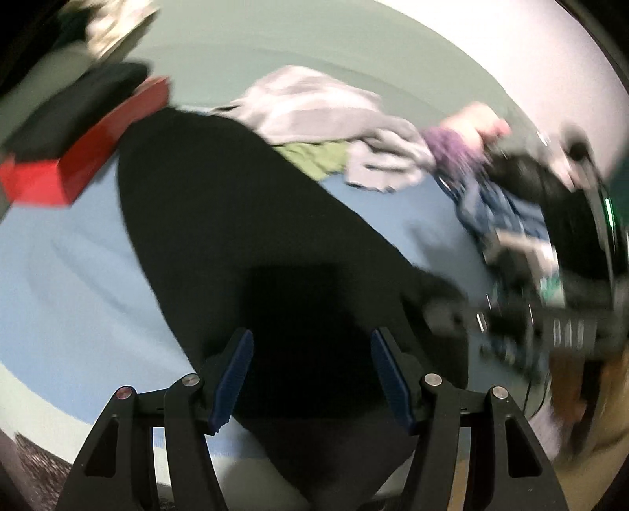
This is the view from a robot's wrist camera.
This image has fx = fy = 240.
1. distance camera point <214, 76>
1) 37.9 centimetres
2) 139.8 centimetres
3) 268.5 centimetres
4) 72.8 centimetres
1)
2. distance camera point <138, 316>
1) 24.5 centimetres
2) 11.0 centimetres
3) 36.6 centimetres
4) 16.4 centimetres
4)
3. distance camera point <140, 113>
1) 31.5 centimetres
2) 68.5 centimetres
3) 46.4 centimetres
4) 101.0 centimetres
1)
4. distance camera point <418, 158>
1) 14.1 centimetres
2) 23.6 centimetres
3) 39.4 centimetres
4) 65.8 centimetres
3)
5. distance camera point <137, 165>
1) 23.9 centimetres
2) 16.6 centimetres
1)
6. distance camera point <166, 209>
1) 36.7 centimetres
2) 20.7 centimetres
2)
